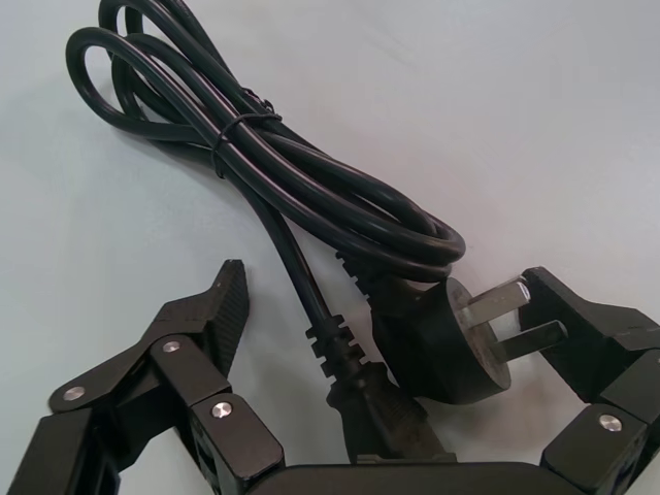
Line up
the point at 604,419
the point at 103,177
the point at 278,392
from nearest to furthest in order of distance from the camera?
the point at 604,419
the point at 278,392
the point at 103,177

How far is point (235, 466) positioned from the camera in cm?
7.4

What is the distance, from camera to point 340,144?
0.600ft

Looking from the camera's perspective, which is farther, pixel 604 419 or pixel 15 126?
pixel 15 126

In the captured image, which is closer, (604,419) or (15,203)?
(604,419)

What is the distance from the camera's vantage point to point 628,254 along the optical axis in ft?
0.491

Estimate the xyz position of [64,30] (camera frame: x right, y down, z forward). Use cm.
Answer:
(-13.3, -10.9, 23.1)

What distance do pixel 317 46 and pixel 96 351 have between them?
155 mm

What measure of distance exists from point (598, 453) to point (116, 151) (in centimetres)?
20.3

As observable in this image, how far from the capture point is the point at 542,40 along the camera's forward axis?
18.3cm

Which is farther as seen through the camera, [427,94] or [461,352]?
[427,94]

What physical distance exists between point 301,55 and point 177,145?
6.8 centimetres

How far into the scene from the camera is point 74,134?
8.14 inches

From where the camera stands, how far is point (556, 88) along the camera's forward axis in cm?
17.5

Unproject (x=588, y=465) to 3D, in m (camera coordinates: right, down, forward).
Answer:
(0.041, 0.035, 0.069)

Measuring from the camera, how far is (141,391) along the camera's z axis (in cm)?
10.1

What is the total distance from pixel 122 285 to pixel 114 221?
28 millimetres

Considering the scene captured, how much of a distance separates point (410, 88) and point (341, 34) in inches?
1.71

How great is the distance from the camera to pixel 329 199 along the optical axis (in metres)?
0.130

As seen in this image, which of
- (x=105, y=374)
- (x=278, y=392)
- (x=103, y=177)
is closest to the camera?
(x=105, y=374)

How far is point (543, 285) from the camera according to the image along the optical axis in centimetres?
13.5

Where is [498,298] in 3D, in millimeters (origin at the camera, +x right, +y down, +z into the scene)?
(50, 15, 130)

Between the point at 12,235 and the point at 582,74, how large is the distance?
9.61 inches
